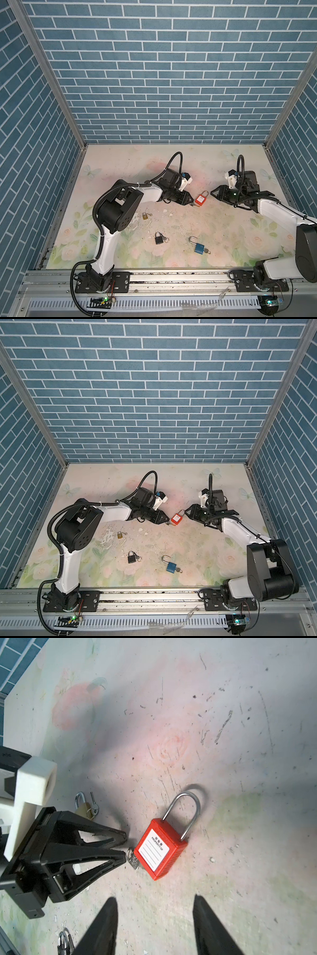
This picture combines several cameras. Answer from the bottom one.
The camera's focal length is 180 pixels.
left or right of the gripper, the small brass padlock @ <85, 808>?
left
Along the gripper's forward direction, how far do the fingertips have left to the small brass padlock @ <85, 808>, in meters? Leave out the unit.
0.182
